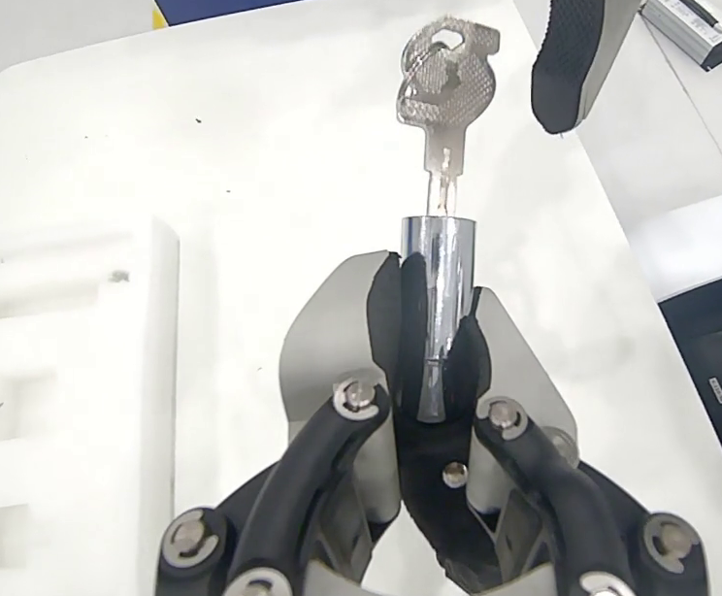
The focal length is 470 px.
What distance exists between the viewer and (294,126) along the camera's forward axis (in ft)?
1.541

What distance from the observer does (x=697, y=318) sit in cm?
66.4

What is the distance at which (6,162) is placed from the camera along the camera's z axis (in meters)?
0.496

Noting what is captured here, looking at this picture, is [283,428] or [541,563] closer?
[541,563]

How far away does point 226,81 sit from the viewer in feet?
1.643

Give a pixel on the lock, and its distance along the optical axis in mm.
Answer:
[438,251], 109 mm

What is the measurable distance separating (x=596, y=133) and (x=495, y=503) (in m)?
1.287

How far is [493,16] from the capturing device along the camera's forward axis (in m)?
0.492

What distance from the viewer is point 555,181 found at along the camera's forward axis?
0.412 m

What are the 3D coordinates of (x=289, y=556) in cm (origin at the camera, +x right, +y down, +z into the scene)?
(-1.0, 3.7, 6.8)

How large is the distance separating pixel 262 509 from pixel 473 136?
43.2 centimetres

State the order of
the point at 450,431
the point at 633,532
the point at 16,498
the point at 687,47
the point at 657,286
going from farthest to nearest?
1. the point at 687,47
2. the point at 657,286
3. the point at 16,498
4. the point at 450,431
5. the point at 633,532

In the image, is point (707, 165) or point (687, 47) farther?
point (687, 47)

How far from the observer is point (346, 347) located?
9.7cm

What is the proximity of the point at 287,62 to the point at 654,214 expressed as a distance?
943 mm

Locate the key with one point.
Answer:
[447,82]

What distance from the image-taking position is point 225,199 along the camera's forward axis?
1.475 ft

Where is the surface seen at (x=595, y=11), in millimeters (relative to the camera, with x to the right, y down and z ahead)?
(66, -82, 121)

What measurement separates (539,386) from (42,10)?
6.342 feet
